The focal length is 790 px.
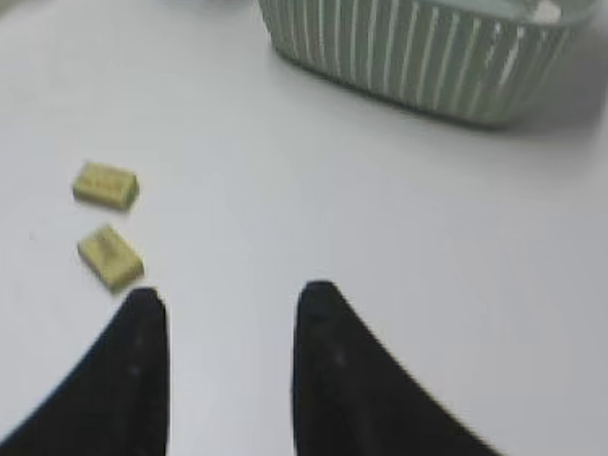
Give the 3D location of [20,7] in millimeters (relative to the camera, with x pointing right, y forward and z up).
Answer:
(-195, 528, 151)

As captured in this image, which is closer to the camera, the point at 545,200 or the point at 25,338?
the point at 25,338

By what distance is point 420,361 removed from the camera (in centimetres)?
39.0

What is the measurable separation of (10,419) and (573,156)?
332mm

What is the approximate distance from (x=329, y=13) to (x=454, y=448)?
15.41 inches

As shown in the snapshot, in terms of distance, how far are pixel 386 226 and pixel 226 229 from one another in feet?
0.28

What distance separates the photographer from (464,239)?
1.417 feet

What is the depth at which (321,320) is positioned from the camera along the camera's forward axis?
0.11 m

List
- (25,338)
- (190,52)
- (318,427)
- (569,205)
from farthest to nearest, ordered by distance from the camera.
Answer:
(190,52) > (569,205) > (25,338) > (318,427)

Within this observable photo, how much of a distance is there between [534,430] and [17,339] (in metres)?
0.25

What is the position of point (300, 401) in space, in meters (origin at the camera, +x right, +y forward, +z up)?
(-0.001, 0.113, -0.024)

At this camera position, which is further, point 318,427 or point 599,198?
point 599,198

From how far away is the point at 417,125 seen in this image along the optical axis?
1.568ft

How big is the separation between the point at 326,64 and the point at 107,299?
0.20m

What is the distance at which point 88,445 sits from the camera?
77 mm

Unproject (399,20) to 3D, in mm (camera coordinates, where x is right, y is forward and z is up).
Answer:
(51, 424, 111)

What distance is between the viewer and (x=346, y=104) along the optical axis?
486 mm

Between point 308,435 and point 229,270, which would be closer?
point 308,435

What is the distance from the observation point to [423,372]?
0.39m

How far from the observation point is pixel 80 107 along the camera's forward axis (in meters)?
0.48

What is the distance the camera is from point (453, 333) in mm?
399

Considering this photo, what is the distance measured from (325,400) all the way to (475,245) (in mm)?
345

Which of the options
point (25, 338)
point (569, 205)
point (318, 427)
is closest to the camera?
point (318, 427)
